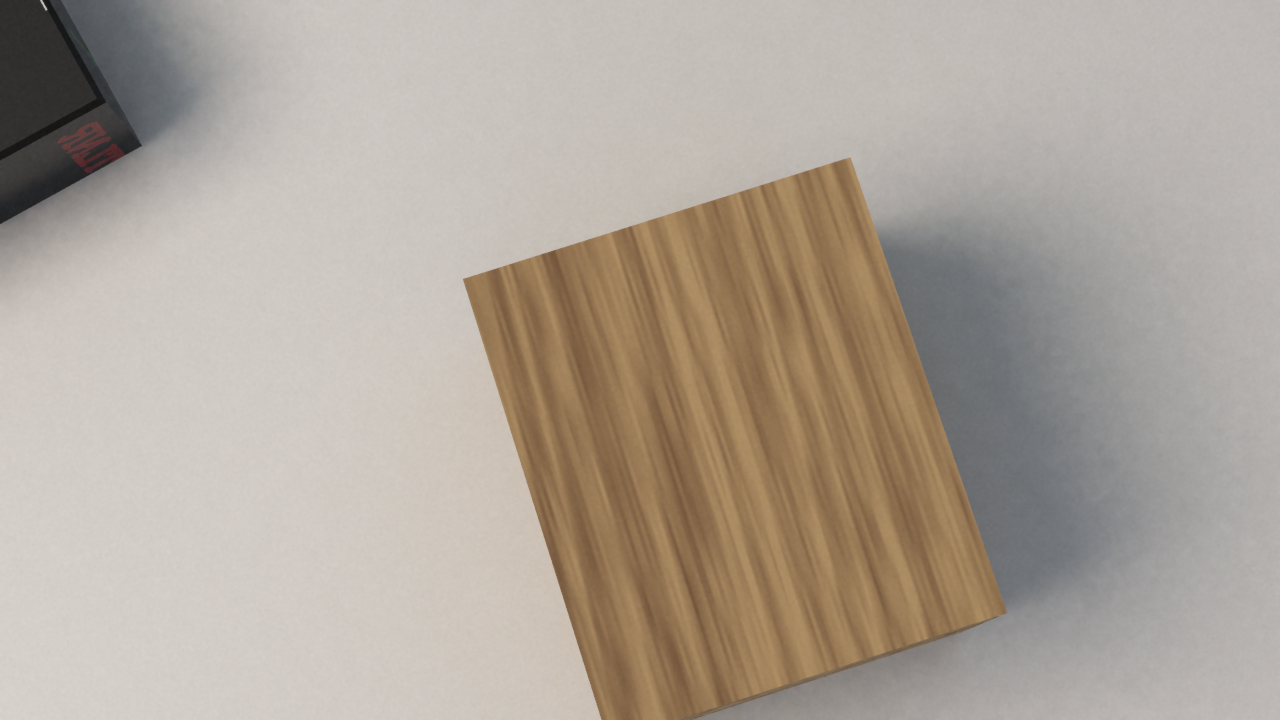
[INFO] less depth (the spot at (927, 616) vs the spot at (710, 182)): the spot at (927, 616)
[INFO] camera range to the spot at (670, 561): 299mm
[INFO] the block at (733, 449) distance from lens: 301mm
